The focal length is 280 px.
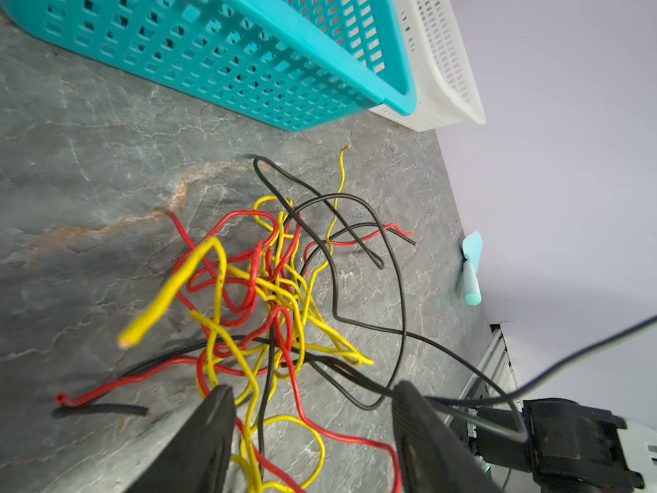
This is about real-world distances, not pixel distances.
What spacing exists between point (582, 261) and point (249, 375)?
0.681 m

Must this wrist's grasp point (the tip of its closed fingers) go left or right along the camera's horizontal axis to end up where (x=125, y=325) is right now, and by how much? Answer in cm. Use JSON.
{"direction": "left", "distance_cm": 9.6}

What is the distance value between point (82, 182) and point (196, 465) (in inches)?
5.58

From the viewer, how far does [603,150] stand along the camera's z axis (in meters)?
0.539

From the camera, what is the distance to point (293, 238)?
0.197 meters

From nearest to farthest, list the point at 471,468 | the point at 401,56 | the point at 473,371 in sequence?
the point at 471,468 → the point at 401,56 → the point at 473,371

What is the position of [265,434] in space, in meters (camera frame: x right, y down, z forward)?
(-0.041, 0.114, 0.179)

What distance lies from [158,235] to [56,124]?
0.227ft

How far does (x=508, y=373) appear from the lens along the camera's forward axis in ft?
2.014

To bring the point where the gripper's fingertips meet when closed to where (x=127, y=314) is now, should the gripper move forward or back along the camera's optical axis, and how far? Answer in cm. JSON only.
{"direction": "forward", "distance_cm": 4.2}

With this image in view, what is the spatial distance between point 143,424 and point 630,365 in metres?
0.772

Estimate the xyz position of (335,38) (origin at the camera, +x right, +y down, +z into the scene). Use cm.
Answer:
(0.5, -17.9, 25.3)

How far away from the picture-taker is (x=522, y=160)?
0.612 metres

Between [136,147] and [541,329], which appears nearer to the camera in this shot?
[136,147]

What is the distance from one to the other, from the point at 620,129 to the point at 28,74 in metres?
0.779

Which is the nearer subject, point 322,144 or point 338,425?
point 338,425

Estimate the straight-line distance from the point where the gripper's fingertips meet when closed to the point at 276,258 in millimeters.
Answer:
100

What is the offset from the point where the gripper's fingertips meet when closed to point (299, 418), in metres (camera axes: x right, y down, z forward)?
(-0.013, 0.066, 0.106)

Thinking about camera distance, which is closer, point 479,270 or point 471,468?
point 471,468

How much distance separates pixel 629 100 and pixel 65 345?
800 mm

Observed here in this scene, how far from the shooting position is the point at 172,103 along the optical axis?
179 millimetres

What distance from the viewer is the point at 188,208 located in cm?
17.2

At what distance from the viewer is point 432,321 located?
0.403 m

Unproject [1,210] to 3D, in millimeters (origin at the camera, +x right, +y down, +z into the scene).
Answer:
(-142, -14, 109)

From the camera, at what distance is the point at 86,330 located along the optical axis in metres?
0.123

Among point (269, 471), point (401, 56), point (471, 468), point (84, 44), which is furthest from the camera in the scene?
point (401, 56)

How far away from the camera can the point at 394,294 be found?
34.1 cm
